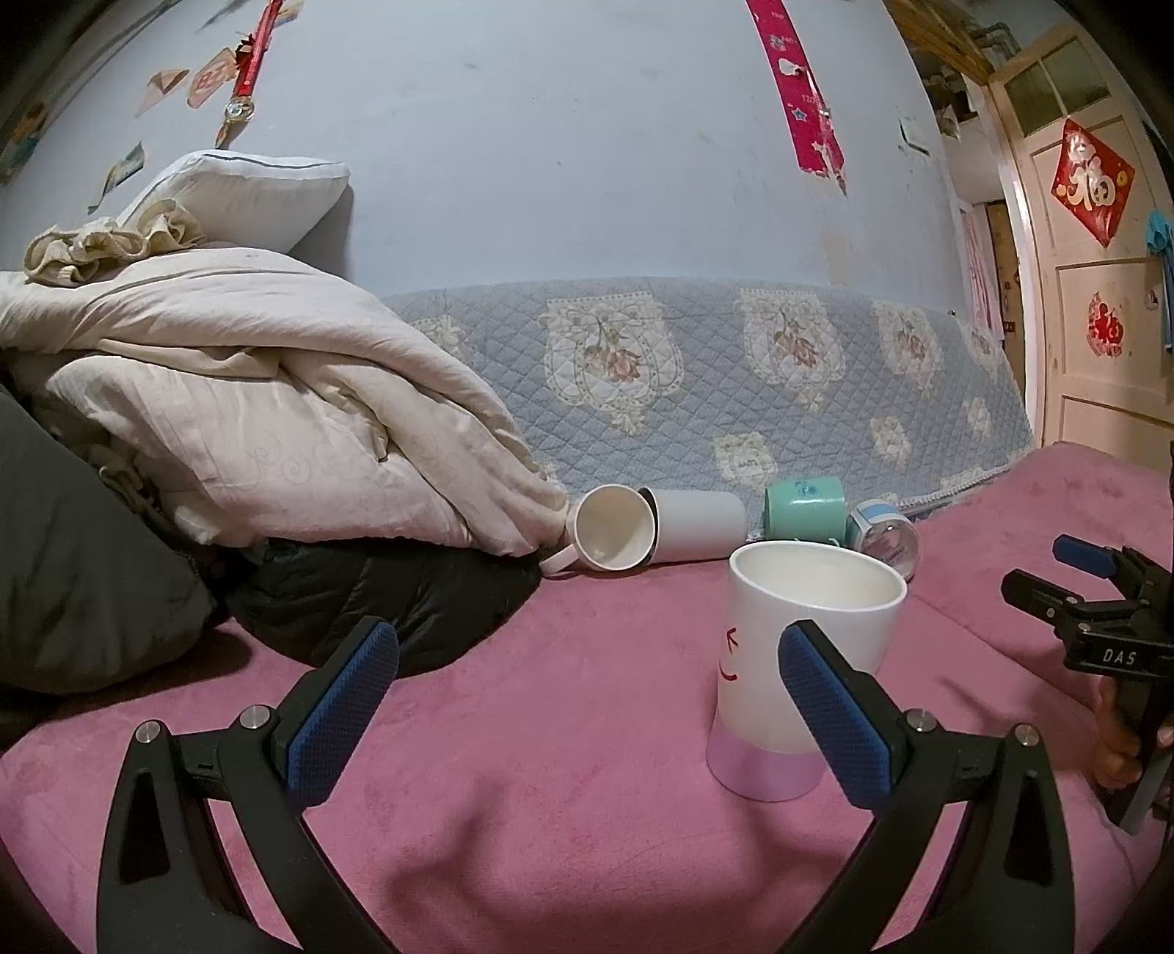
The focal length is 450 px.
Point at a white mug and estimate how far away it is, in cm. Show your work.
Pixel: (698, 525)
Opposite edges: (692, 490), (696, 561)
Span in the image = √((696 - 692)² + (561 - 490)²) = 71 px
Real span ≈ 7.2 cm
Depth = focal length · real span / span in the image = 450 · 7.2 / 71 = 45.6 cm
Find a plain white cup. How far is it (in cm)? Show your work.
Pixel: (609, 521)
Opposite edges: (594, 489), (599, 570)
Span in the image = √((599 - 594)² + (570 - 489)²) = 81 px
Real span ≈ 7.6 cm
Depth = focal length · real span / span in the image = 450 · 7.6 / 81 = 42.2 cm
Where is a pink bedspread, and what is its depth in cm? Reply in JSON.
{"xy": [527, 796], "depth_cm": 17.0}
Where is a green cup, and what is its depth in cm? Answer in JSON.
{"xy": [805, 508], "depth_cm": 45.1}
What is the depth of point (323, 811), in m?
0.15
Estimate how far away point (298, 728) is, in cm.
6.1
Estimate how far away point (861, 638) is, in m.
0.13
